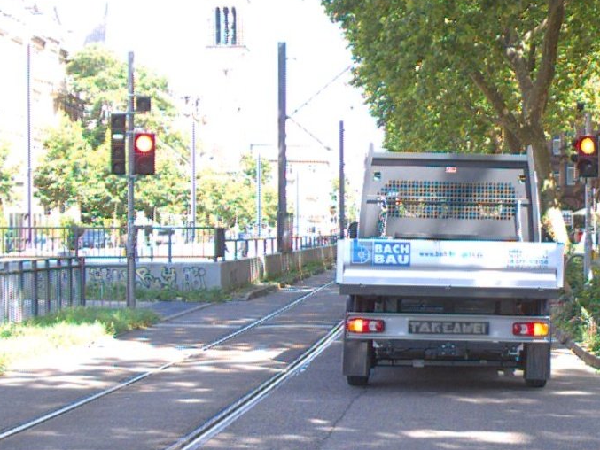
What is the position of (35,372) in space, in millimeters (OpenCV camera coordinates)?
(-2815, 1511, 15758)

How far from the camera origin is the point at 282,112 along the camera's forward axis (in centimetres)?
4549

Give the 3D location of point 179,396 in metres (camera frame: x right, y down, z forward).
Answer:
(-1.10, 1.51, 13.42)

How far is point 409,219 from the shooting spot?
605 inches

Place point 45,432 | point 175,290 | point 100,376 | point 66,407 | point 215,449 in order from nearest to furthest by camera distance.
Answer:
point 215,449, point 45,432, point 66,407, point 100,376, point 175,290

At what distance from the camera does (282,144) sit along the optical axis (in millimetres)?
45497

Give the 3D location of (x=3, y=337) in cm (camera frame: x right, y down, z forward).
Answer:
(-363, 134, 1827)

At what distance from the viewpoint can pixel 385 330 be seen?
13.4 metres

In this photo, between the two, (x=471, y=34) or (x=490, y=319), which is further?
(x=471, y=34)

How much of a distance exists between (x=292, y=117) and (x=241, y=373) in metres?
30.3

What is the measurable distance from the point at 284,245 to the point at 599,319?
24.9 m

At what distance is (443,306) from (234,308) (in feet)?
42.4

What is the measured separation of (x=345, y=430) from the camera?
11.2 meters

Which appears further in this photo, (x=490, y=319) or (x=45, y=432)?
(x=490, y=319)

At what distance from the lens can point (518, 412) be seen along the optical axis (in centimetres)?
1210

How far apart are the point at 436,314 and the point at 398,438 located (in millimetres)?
4817

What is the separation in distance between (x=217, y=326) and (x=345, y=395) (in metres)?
9.70

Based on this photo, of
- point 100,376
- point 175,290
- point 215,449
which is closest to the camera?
point 215,449

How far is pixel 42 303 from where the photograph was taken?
21.8 m

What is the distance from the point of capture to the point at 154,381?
14.8m

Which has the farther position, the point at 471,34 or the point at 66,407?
the point at 471,34

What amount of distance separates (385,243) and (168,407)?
237 cm

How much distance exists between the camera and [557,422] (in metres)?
11.4
